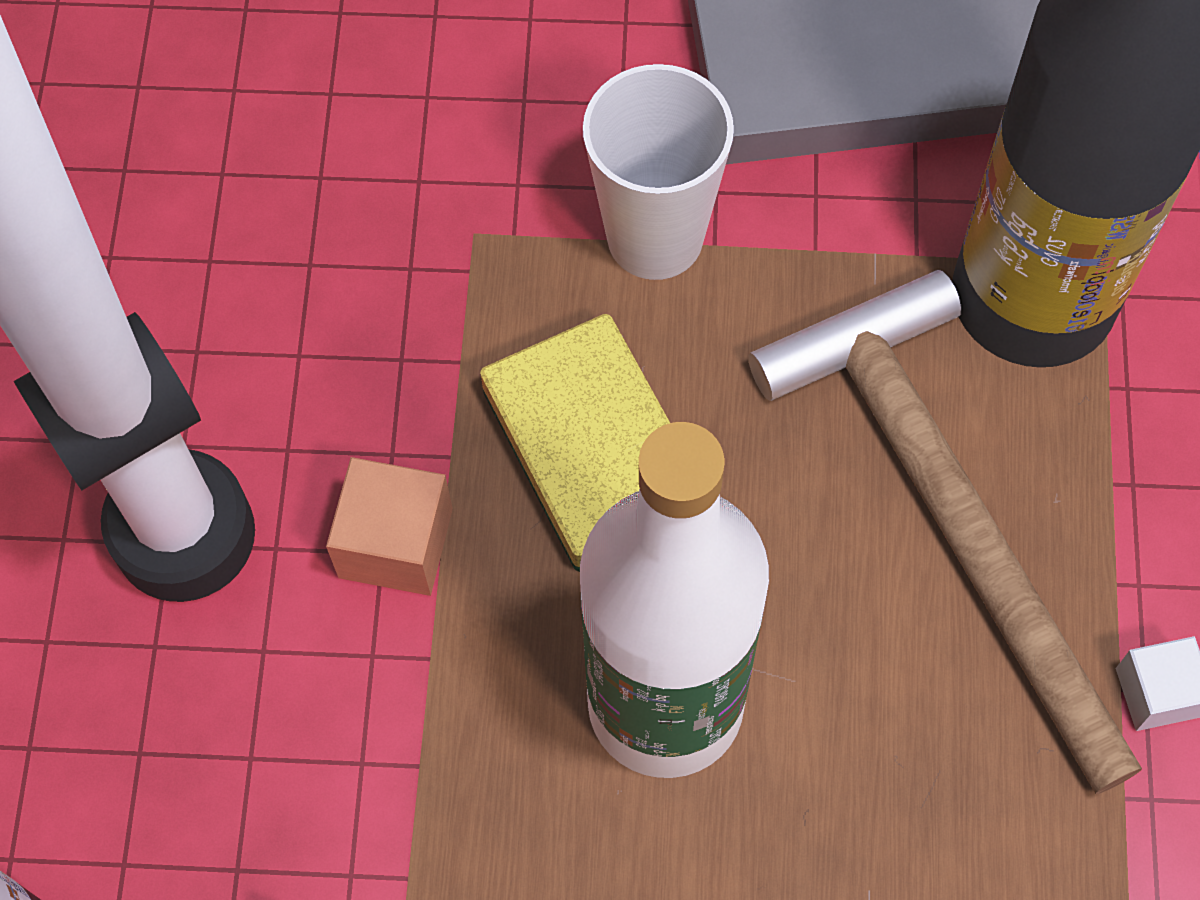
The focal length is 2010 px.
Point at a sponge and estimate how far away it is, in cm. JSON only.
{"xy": [575, 423], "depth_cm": 101.0}
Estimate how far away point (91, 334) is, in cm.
70.7
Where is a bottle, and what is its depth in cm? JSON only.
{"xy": [671, 610], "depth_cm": 77.3}
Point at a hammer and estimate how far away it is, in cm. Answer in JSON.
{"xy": [952, 499], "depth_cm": 99.3}
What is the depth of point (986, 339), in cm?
104.4
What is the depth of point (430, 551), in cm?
97.6
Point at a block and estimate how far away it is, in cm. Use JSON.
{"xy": [390, 526], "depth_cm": 96.7}
